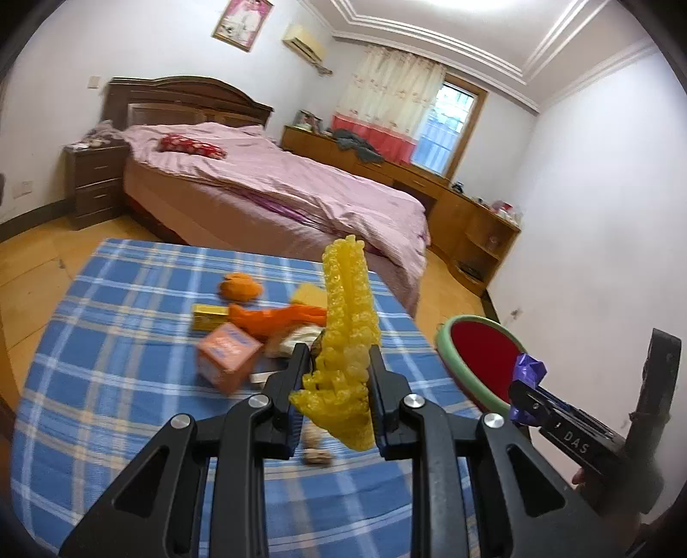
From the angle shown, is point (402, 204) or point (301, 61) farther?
point (301, 61)

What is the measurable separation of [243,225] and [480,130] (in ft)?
10.848

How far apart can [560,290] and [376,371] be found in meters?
1.657

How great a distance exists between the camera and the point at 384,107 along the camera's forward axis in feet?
9.652

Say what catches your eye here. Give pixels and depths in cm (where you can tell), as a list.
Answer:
- red bin [481,356]: 52.1 cm
- checked desk [107,344]
- small yellow box [209,316]: 27.1 cm
- held net [346,326]

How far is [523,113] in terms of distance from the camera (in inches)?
90.22

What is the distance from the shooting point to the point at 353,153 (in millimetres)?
3054

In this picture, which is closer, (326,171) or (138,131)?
(138,131)

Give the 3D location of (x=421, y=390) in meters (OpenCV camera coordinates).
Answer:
(0.107, 0.140, 0.318)

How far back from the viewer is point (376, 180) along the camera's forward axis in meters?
3.093

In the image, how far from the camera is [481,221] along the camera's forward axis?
2.473 meters

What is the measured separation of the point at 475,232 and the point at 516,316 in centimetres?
126.4

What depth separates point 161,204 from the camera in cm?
114.4

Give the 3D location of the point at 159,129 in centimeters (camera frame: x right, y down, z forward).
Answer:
(-127.8, -109.3, 130.2)

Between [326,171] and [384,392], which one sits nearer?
[384,392]

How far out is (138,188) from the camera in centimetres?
116.7

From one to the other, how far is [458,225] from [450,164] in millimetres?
961

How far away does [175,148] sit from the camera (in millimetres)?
1186
